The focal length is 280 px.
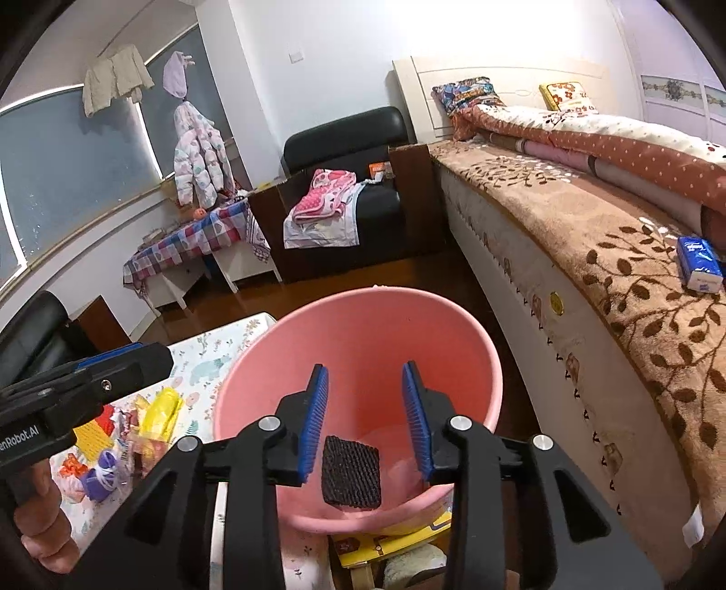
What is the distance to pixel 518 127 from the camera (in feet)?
2.35

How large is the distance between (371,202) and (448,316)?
1.10 meters

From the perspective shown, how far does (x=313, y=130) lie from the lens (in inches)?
61.69

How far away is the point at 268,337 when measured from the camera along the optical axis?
0.868 ft

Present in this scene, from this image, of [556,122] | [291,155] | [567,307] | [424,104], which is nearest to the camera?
[567,307]

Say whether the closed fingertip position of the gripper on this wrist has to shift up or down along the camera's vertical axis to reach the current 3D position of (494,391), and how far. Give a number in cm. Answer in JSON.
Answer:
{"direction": "down", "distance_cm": 1.9}

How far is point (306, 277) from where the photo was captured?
1.50 metres

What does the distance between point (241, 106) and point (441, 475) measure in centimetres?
216.1

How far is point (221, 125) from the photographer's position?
63.22 inches

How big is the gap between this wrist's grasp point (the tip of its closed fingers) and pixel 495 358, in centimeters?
9.5

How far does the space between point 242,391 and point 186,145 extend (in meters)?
1.81

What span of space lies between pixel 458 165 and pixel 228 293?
1549 mm

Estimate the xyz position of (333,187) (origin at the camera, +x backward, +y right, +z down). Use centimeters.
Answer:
(-130.5, -15.4, -55.2)

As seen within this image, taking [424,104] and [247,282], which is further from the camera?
[247,282]

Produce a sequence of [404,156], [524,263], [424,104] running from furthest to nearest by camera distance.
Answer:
[424,104] → [404,156] → [524,263]

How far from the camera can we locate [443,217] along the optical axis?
48.79 inches

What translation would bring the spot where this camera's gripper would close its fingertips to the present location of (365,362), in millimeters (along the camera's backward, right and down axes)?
(-176, 1, 34)

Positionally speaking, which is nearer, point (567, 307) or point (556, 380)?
point (567, 307)

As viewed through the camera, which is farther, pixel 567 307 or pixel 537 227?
pixel 537 227

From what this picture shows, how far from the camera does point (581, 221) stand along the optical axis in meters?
0.31

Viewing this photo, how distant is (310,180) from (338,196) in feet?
1.67

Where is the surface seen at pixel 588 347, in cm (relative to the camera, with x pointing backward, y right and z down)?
(-27.8, 29.5, 6.4)

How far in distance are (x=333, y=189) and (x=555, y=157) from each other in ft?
3.19

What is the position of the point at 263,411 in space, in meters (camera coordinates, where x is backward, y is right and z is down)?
(-0.239, -0.096, 0.107)

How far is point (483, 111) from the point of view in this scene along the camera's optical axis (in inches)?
39.37

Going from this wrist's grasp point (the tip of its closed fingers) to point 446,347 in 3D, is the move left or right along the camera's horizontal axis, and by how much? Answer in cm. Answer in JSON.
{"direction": "right", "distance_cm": 7.2}

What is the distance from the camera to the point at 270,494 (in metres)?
0.05
